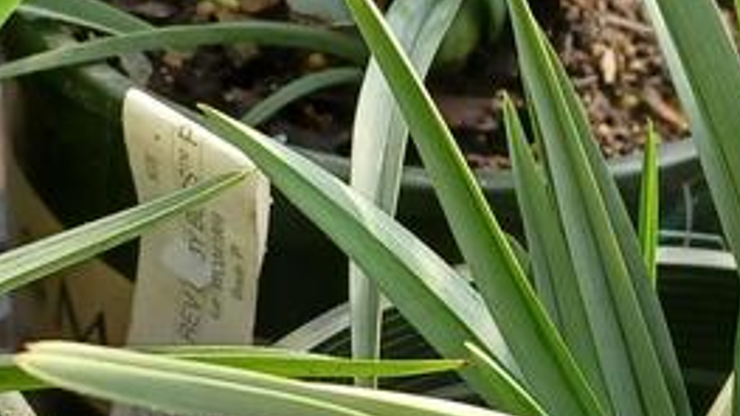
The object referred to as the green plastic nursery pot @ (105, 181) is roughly 6.8 inches long.
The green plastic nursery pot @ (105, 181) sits 32.1 inches from the camera.
